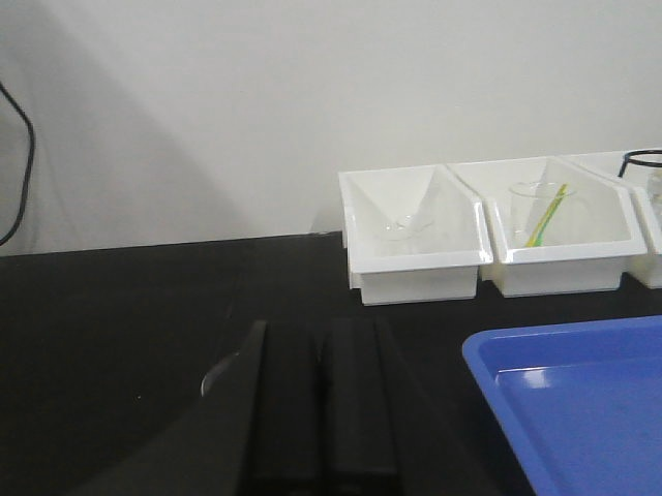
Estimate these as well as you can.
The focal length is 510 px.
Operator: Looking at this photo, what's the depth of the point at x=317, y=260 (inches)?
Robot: It's 29.0in away.
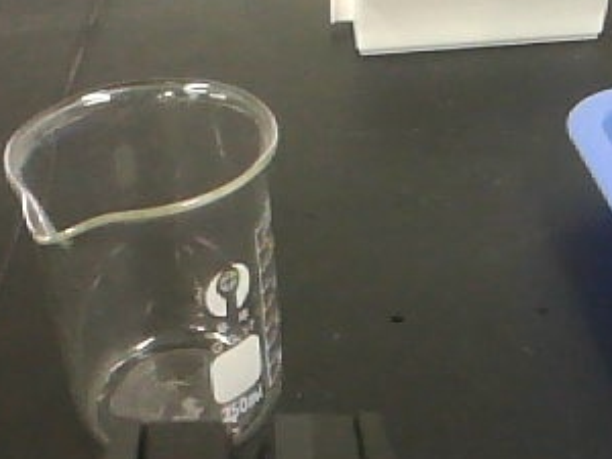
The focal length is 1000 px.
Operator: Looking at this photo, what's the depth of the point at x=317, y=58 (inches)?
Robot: It's 21.8in away.
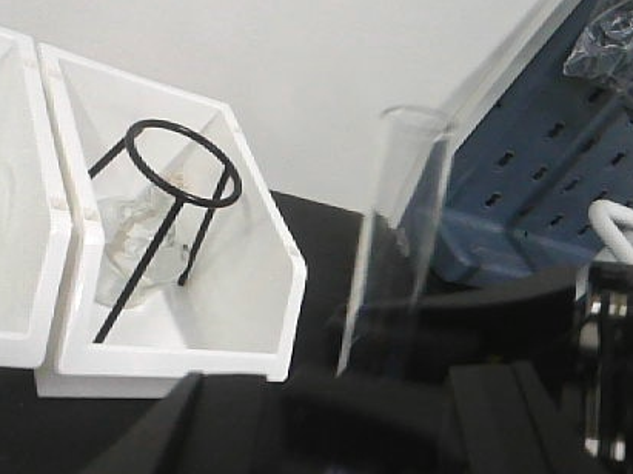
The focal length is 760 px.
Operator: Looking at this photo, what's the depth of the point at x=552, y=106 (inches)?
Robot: It's 32.6in away.
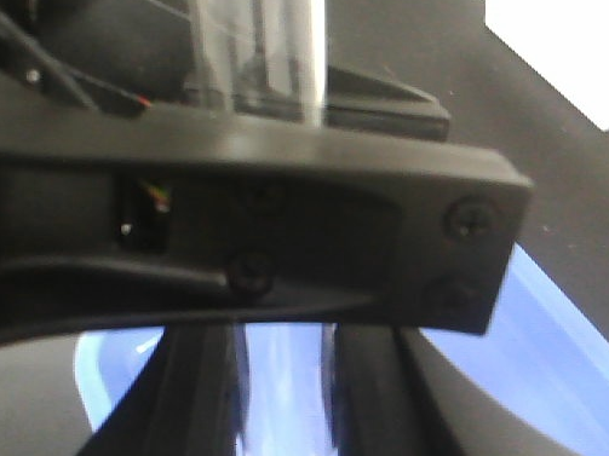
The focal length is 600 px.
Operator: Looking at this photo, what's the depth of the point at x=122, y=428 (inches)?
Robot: It's 3.0in away.
